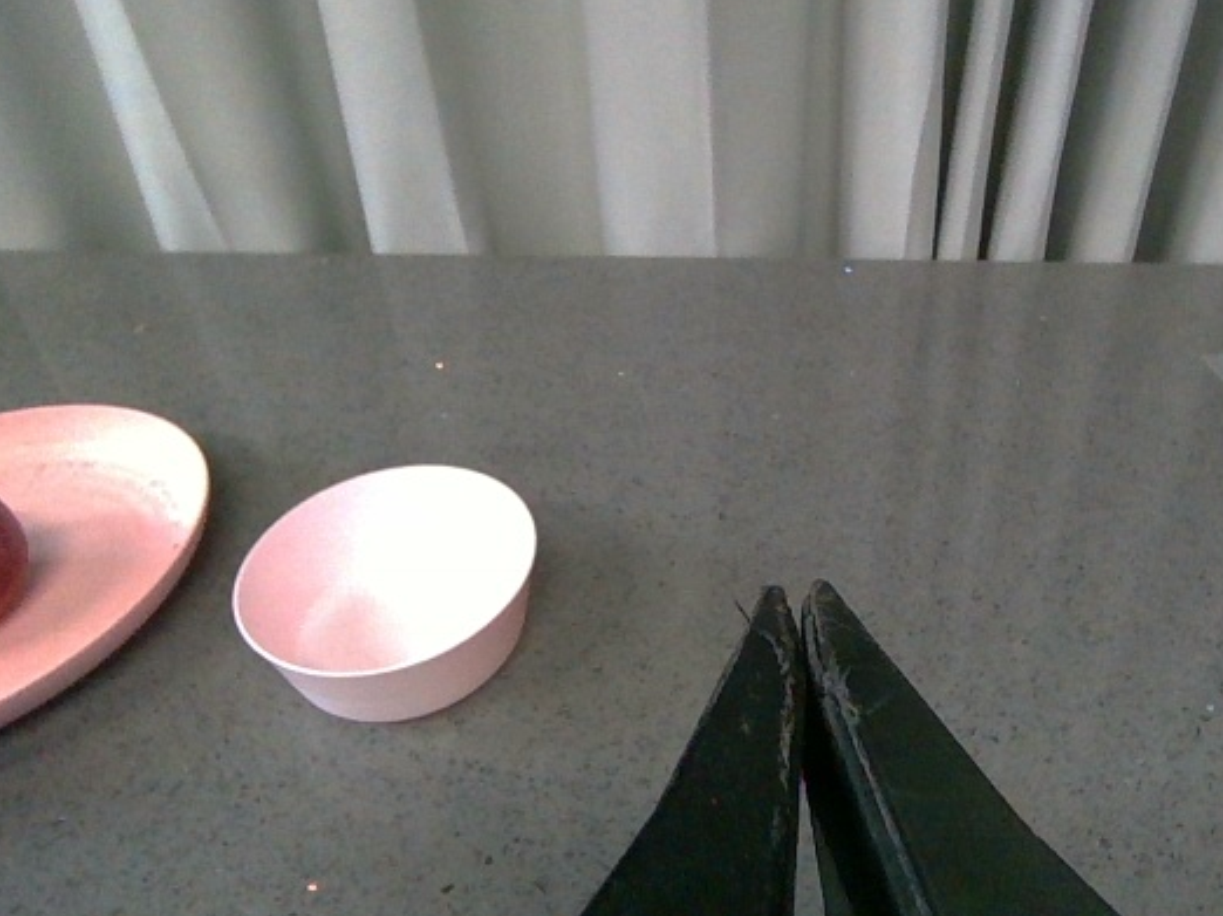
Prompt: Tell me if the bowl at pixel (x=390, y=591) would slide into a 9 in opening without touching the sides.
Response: Yes.

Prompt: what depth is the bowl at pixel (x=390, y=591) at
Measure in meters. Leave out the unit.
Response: 0.425

